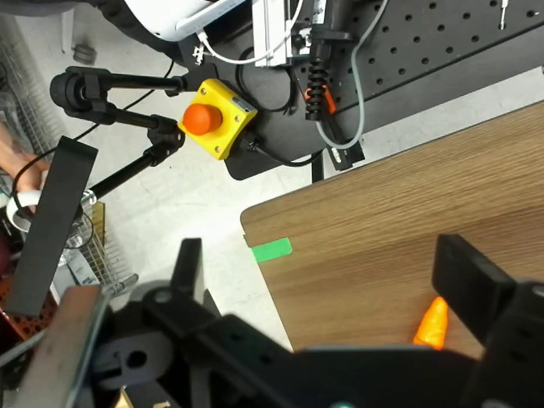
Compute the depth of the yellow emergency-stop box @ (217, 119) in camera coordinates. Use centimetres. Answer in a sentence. From the look of it, the yellow emergency-stop box @ (217, 119) is 51.5cm from the camera.
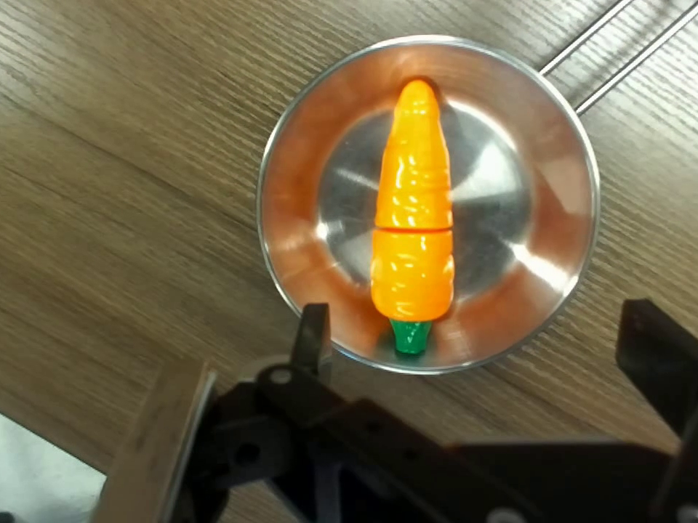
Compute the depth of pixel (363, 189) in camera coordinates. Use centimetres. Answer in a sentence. From the look of it, pixel (363, 189) is 23.3cm from the camera.
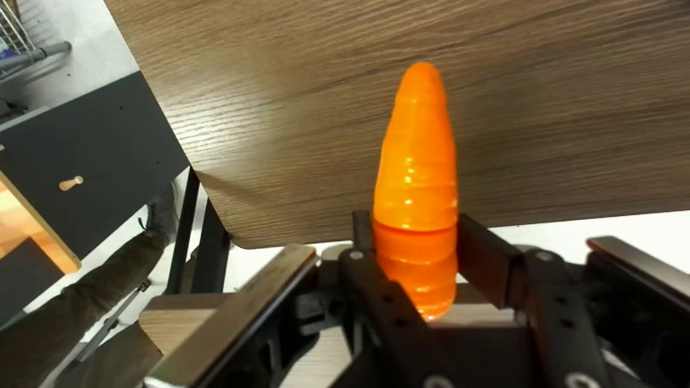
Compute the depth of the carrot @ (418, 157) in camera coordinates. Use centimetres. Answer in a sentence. From the look of it, the carrot @ (418, 157) is 13.8cm from the camera.
